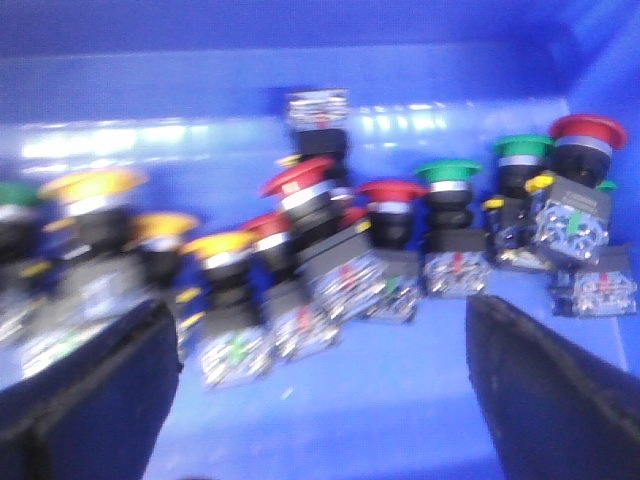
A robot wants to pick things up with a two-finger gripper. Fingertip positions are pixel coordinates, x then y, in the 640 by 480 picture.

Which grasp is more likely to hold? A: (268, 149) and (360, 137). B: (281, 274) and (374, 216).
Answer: B

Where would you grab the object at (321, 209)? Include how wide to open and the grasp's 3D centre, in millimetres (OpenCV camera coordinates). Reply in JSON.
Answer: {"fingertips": [[274, 267], [380, 217]], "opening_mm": 62, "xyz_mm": [4, 12, 257]}

